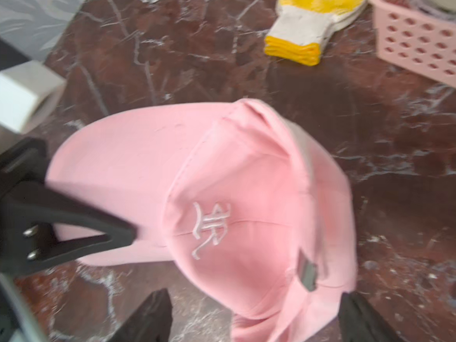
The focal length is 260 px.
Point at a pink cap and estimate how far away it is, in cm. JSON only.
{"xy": [229, 188], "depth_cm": 20.8}
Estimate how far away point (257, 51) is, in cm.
36.9
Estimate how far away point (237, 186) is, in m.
0.209
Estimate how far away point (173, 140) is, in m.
0.188
